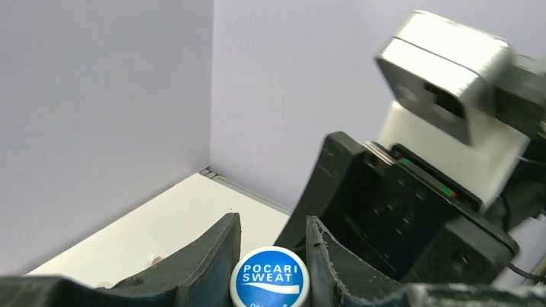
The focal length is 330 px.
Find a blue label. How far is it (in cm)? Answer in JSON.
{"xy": [269, 279], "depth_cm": 11.9}
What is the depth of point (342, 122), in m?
0.91
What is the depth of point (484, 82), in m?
0.10
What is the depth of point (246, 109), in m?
1.05
